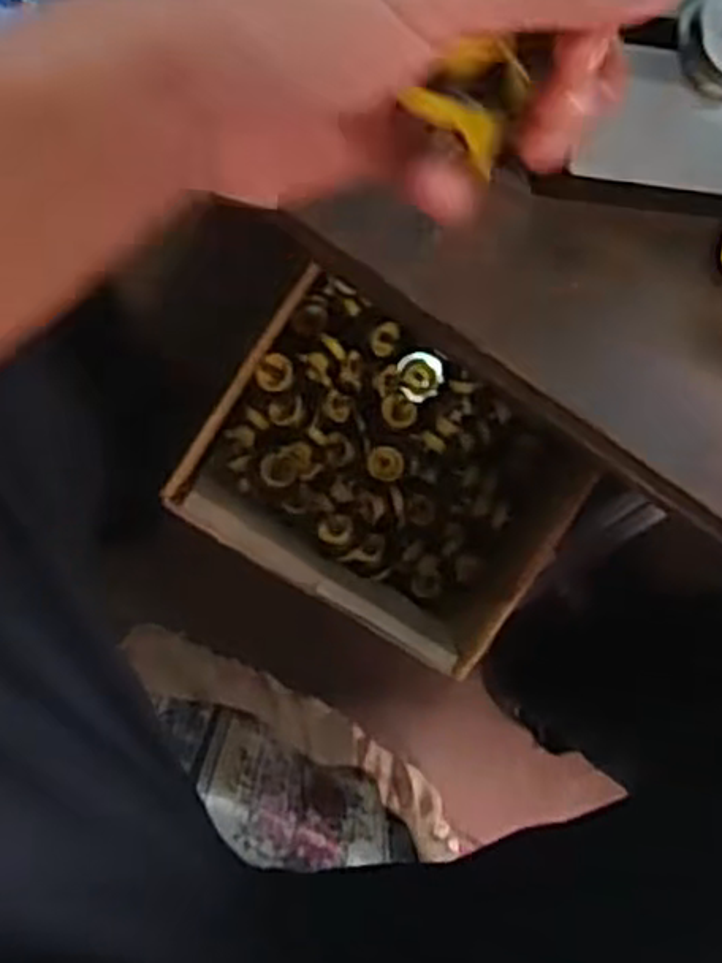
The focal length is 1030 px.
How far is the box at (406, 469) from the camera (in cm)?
70.6
